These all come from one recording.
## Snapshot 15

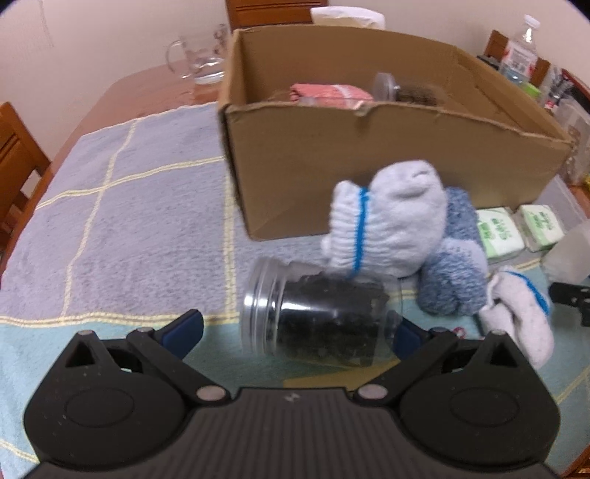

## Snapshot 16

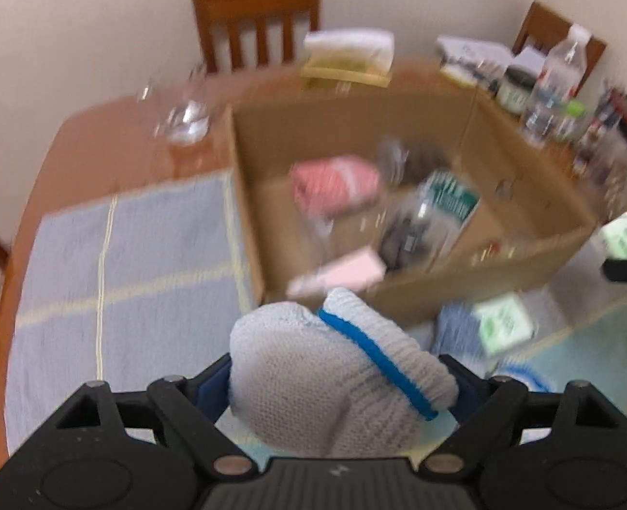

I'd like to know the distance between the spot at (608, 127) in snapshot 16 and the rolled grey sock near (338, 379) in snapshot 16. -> 24.8 inches
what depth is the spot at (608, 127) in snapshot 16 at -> 16.7 inches
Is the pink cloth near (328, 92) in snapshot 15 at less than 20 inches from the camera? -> Yes
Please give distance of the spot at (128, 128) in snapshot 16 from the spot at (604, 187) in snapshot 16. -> 28.7 inches
